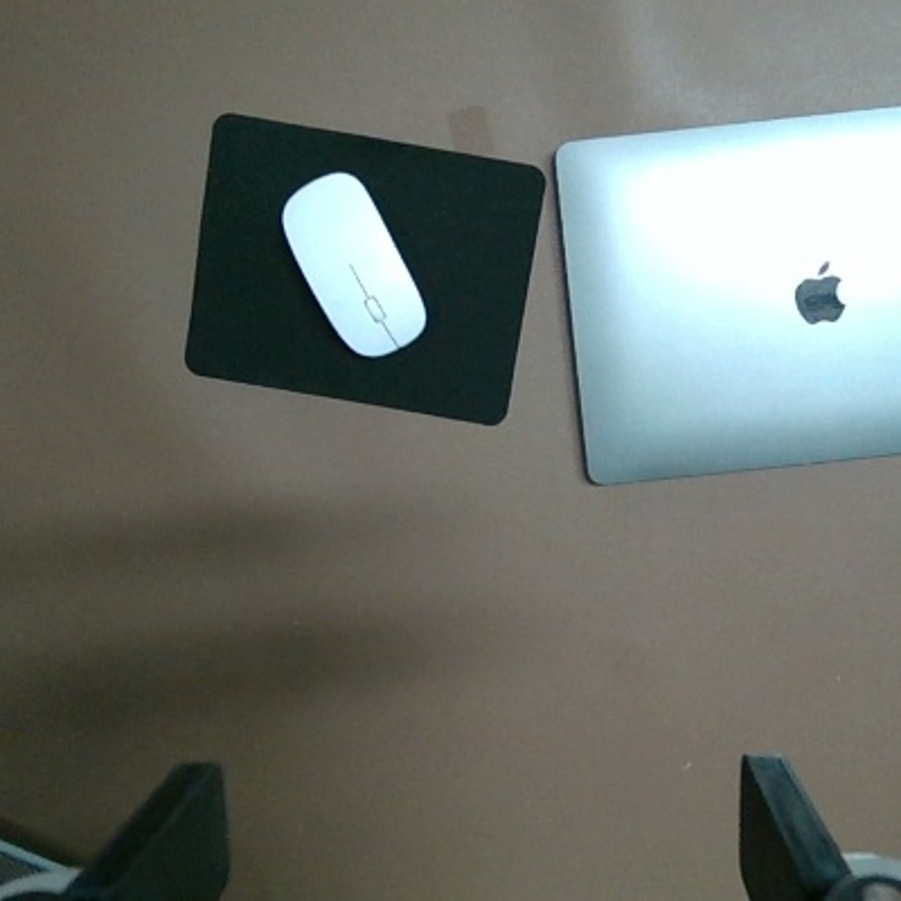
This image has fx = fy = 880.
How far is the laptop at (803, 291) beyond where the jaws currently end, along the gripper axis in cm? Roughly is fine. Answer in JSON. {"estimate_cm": 38}
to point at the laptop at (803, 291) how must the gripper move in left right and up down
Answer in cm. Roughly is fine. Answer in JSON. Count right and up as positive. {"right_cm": 17, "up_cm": 13}
